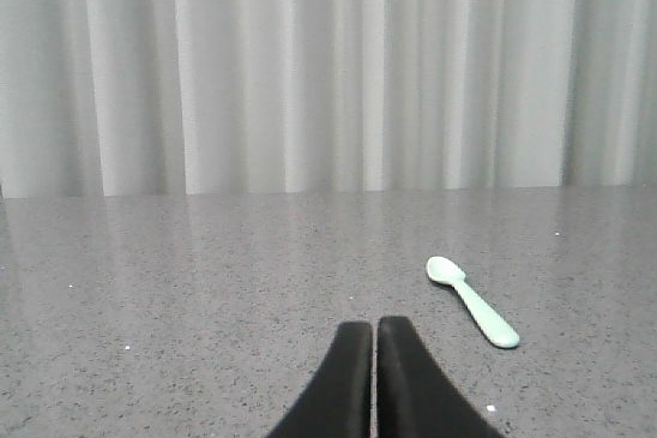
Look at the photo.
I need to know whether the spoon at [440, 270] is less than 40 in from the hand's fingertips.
yes
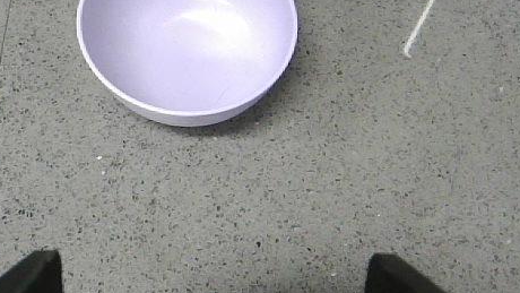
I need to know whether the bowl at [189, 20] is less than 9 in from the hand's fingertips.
no
